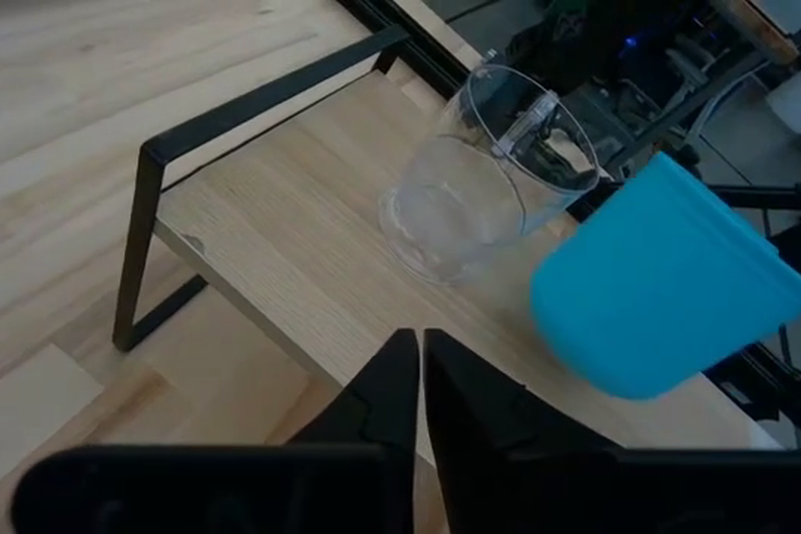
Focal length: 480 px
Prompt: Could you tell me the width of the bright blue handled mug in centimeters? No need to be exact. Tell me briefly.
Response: Something like 9 centimetres.

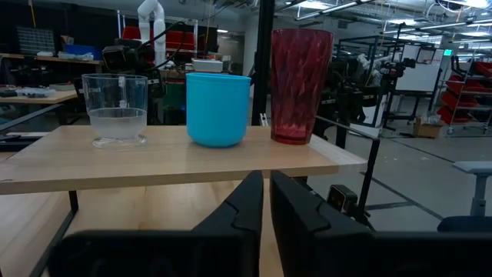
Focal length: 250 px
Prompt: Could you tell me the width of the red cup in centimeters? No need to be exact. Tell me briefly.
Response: Something like 7 centimetres.

